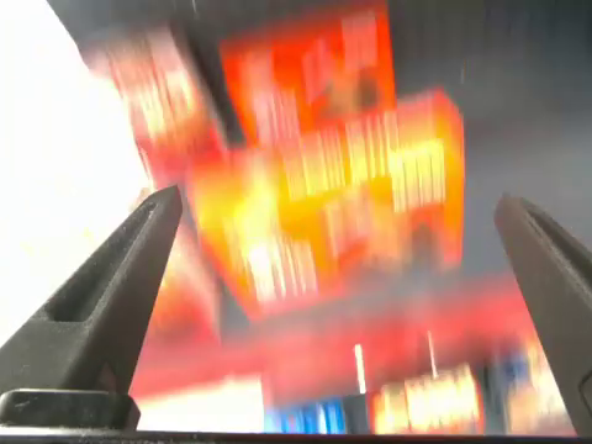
(1) Can you tell how far the surface at <237, 19> is from the camera?
(1) 0.418 m
(2) 0.102 m
(3) 0.261 m
(4) 0.163 m
Solution: 1
(2) Am I right that the surface at <286, 210> is closer to the camera than the surface at <209, 56>, or not?
(1) No
(2) Yes
Solution: 2
(3) What's the spatial distance between the surface at <170, 376> and the surface at <588, 263>?
(1) 0.799 m
(2) 0.469 m
(3) 0.275 m
(4) 0.161 m
Solution: 3
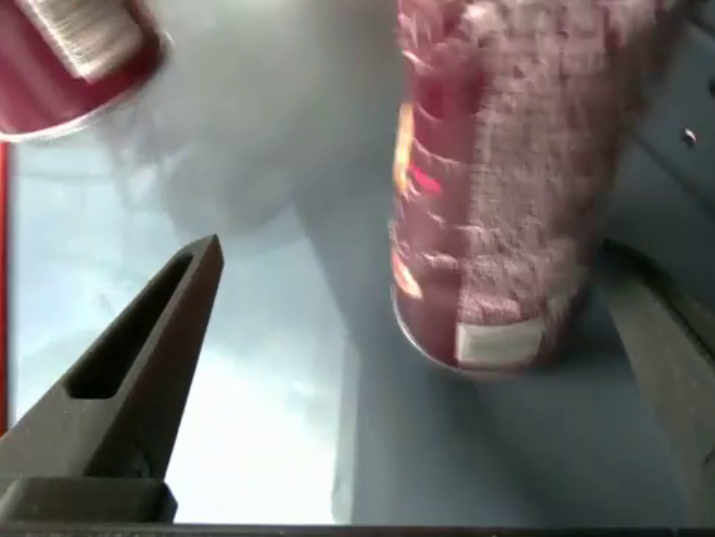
(4) Can you tell how far the surface at <376, 264> is from the camera?
(1) 0.323 m
(2) 0.151 m
(3) 0.103 m
(4) 0.221 m
Solution: 4
(5) Am I right that the surface at <27, 46> is closer to the camera than the surface at <431, 185>, or not?
(1) No
(2) Yes
Solution: 1
(6) What's the spatial distance between the surface at <27, 46> and the surface at <705, 30>?
(1) 0.064 m
(2) 0.142 m
(3) 0.095 m
(4) 0.210 m
Solution: 4
